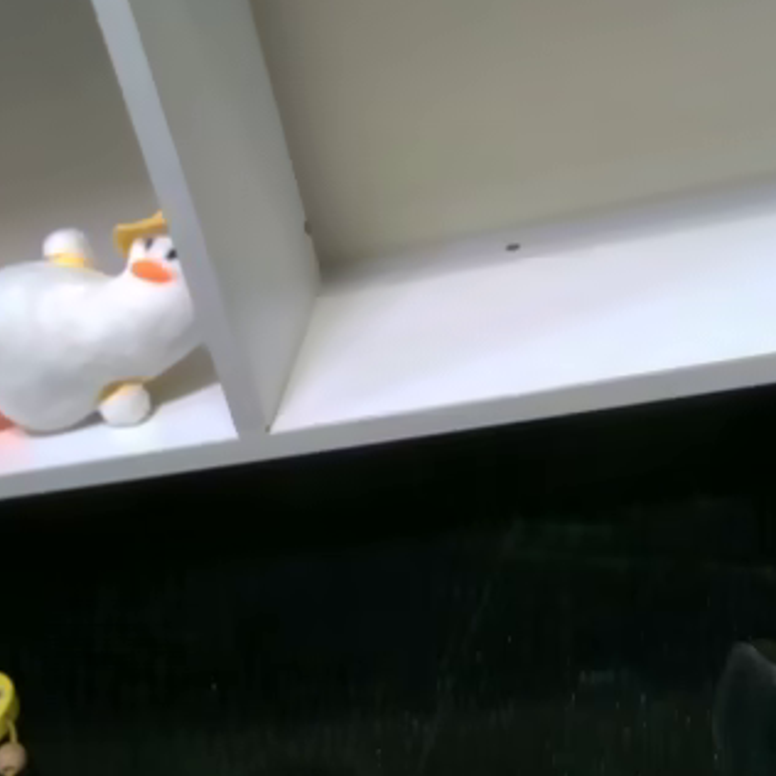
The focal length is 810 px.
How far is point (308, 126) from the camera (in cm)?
46.0
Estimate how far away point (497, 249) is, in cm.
45.4
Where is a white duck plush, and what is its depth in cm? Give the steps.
Pixel: (77, 332)
Edges: (20, 262), (49, 429)
Size in the image = √((49 − 20)² + (429 − 262)²) = 169 px
Physical size ≈ 7.6 cm
Distance from the camera = focal length × physical size ÷ size in the image = 810 × 7.6 ÷ 169 = 36.4 cm
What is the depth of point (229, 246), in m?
0.32
